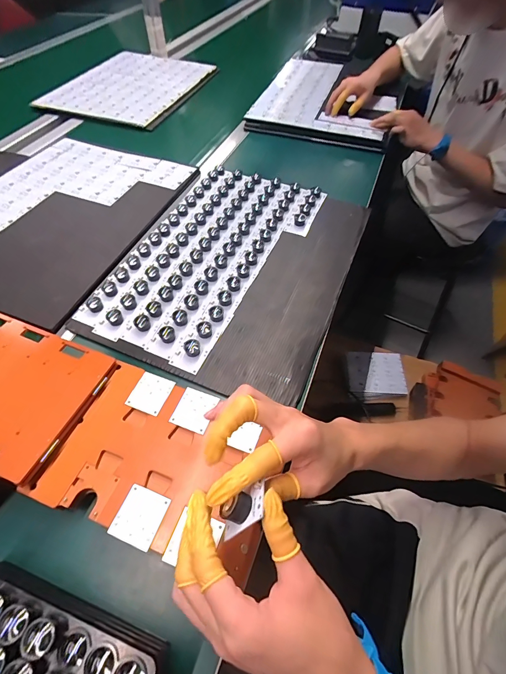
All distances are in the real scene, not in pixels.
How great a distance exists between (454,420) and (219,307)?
35.7 centimetres

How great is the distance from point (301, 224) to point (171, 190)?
27.7cm

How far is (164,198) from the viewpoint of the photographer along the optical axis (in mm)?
672

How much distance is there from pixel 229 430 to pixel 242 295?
0.31 meters

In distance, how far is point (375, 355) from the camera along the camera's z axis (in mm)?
1074

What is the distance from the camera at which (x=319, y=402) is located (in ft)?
3.25

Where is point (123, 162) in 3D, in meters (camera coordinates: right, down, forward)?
(-0.288, -0.388, 0.739)

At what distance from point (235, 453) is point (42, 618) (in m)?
0.20

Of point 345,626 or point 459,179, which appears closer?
point 345,626

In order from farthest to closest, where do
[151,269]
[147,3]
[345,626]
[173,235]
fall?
[147,3], [173,235], [151,269], [345,626]

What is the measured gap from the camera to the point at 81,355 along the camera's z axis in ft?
1.36

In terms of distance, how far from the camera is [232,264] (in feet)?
1.87

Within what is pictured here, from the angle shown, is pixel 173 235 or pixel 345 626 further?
pixel 173 235

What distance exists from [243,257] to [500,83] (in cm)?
74.9

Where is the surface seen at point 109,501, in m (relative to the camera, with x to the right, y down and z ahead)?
(-0.145, 0.167, 0.338)

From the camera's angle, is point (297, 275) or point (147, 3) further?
point (147, 3)

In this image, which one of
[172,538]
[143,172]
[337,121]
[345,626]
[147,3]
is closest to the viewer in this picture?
[345,626]

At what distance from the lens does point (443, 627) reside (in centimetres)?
38.5

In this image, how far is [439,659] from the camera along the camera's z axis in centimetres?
37.3

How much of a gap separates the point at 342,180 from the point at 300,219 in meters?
0.32

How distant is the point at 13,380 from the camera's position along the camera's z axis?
390 mm

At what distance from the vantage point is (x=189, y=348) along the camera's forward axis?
45.5 centimetres

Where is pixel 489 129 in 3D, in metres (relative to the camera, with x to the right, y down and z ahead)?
(0.539, -0.472, 0.758)
